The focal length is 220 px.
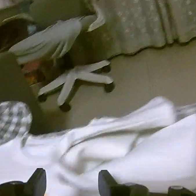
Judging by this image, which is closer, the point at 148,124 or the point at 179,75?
the point at 148,124

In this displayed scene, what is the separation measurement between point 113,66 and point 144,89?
0.47 m

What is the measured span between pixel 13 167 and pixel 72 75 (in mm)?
1092

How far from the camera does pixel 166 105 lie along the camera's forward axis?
0.24 m

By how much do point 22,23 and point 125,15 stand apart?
0.78m

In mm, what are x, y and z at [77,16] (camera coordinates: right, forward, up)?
(-118, 1288, 515)

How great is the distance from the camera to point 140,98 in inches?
44.59

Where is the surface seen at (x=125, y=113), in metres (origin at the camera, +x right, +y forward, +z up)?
(0.136, 1.051, -0.076)

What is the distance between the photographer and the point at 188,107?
320 millimetres

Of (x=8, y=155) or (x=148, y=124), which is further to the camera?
(x=8, y=155)

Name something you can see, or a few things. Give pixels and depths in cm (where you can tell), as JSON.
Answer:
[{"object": "grey office chair", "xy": [65, 49], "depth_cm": 107.5}, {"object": "shirt", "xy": [128, 155]}]

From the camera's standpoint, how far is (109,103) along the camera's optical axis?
1173 millimetres

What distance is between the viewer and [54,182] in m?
0.25

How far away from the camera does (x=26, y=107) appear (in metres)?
0.56

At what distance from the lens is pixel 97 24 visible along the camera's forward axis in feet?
4.09

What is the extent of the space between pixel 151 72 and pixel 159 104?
114.4 centimetres

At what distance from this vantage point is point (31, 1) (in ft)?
4.68

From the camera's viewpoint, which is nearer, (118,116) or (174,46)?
(118,116)
